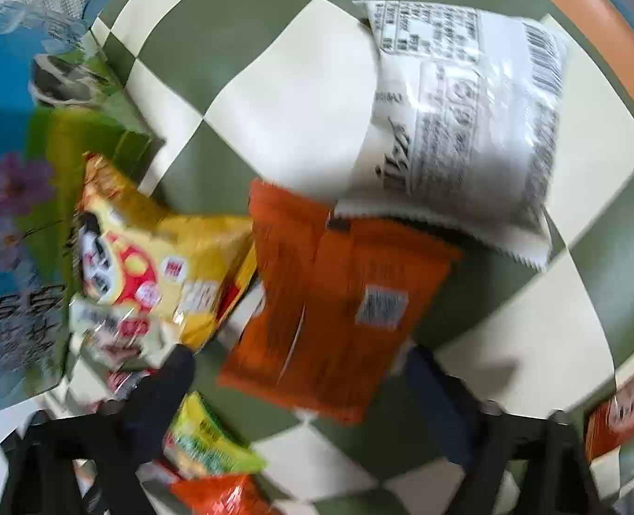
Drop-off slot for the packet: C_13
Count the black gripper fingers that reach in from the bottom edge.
There are two gripper fingers.
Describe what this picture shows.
A gripper is held over a checkered surface scattered with colorful snack packets and other packaged items.
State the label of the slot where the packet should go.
Slot C_13
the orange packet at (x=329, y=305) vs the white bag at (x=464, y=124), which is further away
the orange packet
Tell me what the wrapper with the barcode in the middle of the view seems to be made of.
It seems to be made of thin, flexible plastic.
